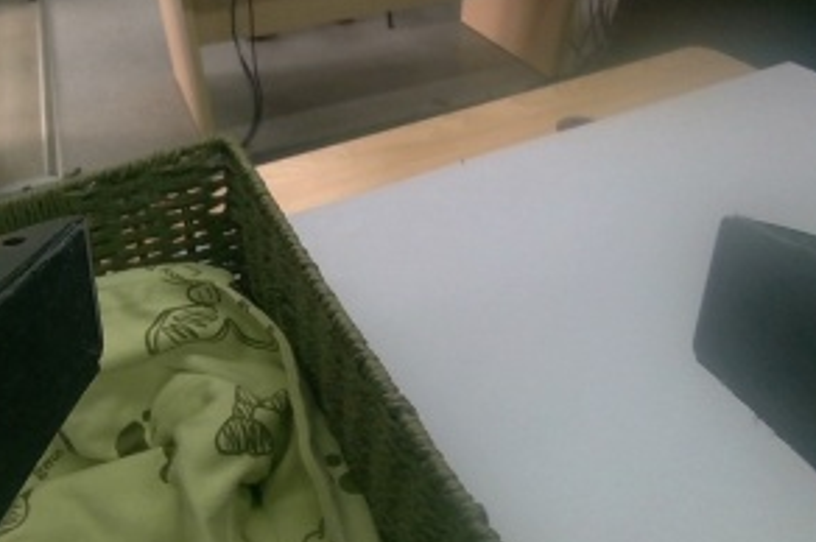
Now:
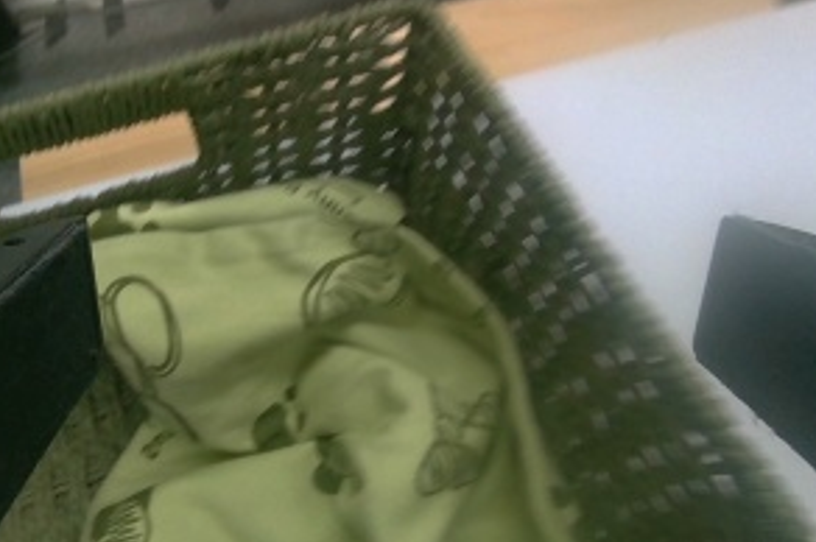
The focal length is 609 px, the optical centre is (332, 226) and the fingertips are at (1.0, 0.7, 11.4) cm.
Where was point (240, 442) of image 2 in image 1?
[107, 451]
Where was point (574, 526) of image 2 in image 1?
[342, 477]
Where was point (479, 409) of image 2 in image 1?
[270, 399]
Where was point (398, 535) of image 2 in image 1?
[199, 481]
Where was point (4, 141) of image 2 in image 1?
out of view
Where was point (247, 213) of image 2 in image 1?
[113, 283]
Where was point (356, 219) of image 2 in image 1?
[187, 280]
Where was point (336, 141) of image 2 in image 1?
[188, 237]
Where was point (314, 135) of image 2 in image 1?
[169, 233]
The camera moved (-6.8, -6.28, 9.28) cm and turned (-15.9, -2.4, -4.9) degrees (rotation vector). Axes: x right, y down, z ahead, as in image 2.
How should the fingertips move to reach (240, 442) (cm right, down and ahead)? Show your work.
Same point in image 1: (107, 451)
Lens distortion: small
Without the rotation = (107, 451) rotated by (15.9, 2.4, 4.9) degrees = (137, 254)
Disparity in y = 254 - 442 = -188 px
Pixels from centre = 254 - 226 = 28 px
Depth = (focal length * move down - pixels from centre * move ahead) / disparity = (609 * (-6.28) - 28 * 9.28) / (-188) = (-3824.52 - 259.84) / (-188) = -4084.36 / (-188) = 21.7 cm
Right of the camera = (x - centre x) * depth / focal length = (240 - 332) * 21.7 / 609 = -3.3 cm
Down from the camera = (y - centre y) * depth / focal length = (442 - 226) * 21.7 / 609 = 7.7 cm
From the fingertips = (right, down, depth) - fingertips = (-3.3, 7.7, 21.7) - (1.0, 0.7, 11.4) = (-4.3, 7.0, 10.3) cm
Between the fingers? no
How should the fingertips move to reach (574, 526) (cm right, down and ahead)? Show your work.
Same point in image 1: (342, 477)
Lens distortion: small
Without the rotation = (342, 477) rotated by (15.9, 2.4, 4.9) degrees = (353, 297)
Disparity in y = 297 - 526 = -229 px
Pixels from centre = 297 - 226 = 71 px
Depth = (focal length * move down - pixels from centre * move ahead) / disparity = (609 * (-6.28) - 71 * 9.28) / (-229) = (-3824.52 - 658.88) / (-229) = -4483.4 / (-229) = 19.6 cm
Right of the camera = (x - centre x) * depth / focal length = (574 - 332) * 19.6 / 609 = 7.8 cm
Down from the camera = (y - centre y) * depth / focal length = (526 - 226) * 19.6 / 609 = 9.7 cm
From the fingertips = (right, down, depth) - fingertips = (7.8, 9.7, 19.6) - (1.0, 0.7, 11.4) = (6.8, 9.0, 8.2) cm
Between the fingers? no
